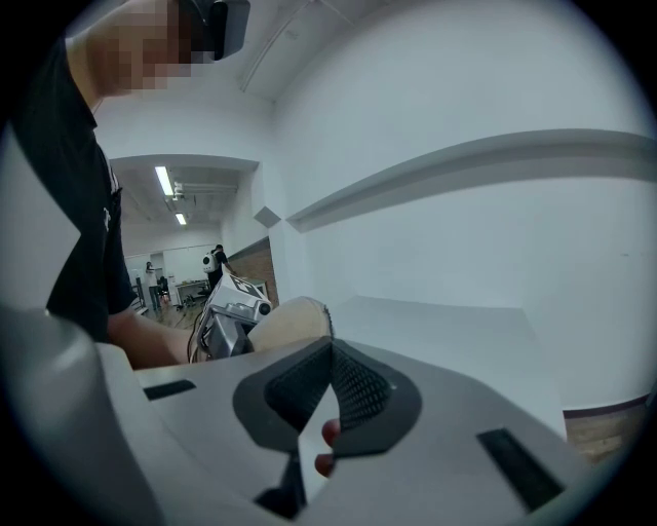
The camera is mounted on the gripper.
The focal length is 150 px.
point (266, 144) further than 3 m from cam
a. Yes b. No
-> b
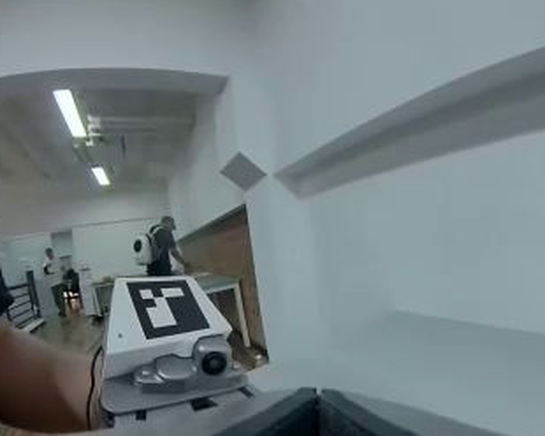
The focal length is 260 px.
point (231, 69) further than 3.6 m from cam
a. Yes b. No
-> b
